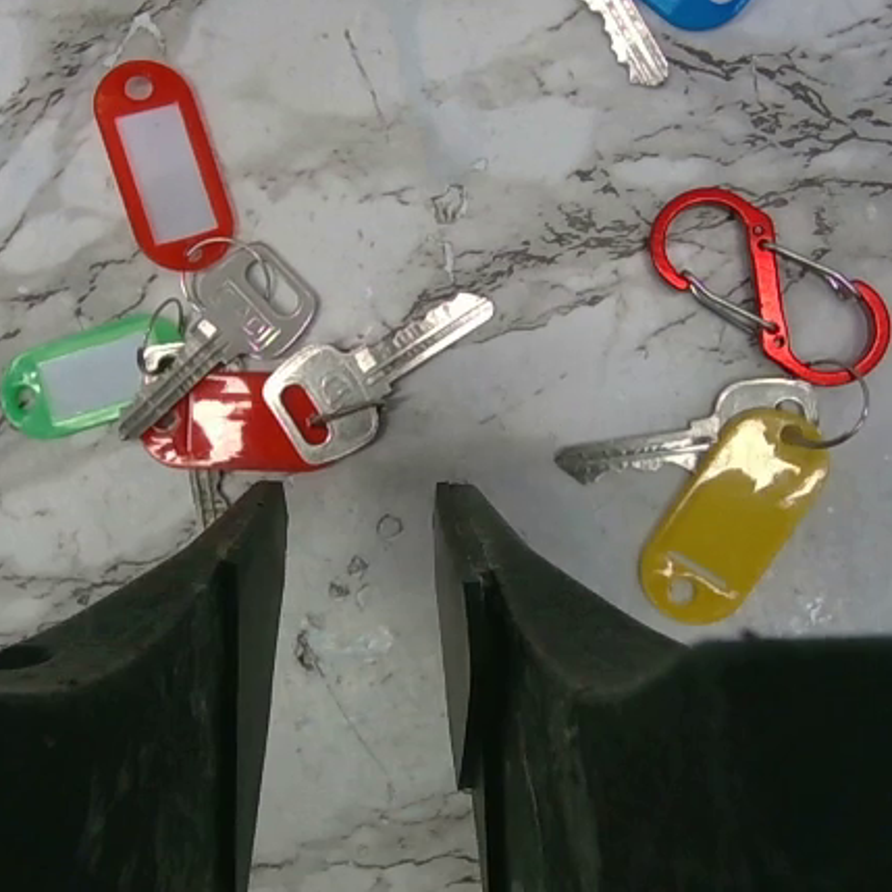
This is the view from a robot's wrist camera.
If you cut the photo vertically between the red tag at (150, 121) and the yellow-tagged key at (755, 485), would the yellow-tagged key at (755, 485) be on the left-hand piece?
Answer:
No
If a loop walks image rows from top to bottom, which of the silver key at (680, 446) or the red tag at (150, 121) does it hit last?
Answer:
The silver key
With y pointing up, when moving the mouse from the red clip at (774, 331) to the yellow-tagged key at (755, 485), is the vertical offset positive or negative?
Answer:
Negative
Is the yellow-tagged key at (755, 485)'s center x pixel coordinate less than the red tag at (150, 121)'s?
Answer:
No
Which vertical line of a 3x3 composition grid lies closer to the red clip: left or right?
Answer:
Right
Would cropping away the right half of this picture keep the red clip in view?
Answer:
No
